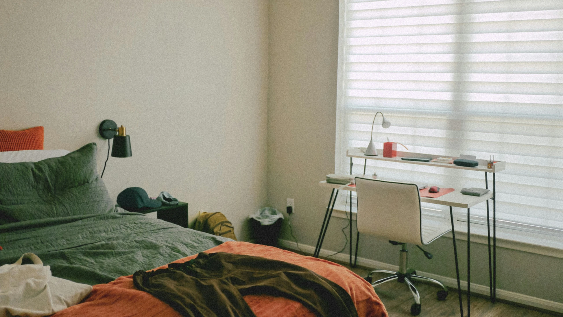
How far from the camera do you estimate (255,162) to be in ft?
13.4

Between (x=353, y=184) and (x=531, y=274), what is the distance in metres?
1.30

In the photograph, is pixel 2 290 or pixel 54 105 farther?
pixel 54 105

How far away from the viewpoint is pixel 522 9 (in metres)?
2.88

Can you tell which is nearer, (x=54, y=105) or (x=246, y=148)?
(x=54, y=105)

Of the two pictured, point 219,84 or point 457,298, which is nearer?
point 457,298

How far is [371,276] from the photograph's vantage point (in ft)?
11.2

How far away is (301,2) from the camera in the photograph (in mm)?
3818

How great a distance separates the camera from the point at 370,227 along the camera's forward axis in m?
2.85

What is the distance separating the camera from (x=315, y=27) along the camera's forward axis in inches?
148

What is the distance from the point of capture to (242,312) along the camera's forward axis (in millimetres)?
1355

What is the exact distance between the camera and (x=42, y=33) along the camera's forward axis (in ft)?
8.27

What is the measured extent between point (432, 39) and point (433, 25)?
10 centimetres

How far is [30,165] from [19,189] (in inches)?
5.6

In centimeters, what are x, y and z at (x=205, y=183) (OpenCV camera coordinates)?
(-62, 20, 361)

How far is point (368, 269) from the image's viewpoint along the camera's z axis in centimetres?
359

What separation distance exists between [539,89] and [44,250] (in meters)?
2.96

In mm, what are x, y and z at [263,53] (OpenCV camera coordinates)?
(-160, -958, 4043)

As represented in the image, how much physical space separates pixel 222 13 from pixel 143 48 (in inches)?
33.7

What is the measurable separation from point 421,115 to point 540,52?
0.86 metres

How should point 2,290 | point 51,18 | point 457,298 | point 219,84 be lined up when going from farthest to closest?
1. point 219,84
2. point 457,298
3. point 51,18
4. point 2,290

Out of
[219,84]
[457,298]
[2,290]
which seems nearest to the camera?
[2,290]

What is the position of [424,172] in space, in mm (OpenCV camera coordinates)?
(1079, 105, 3342)
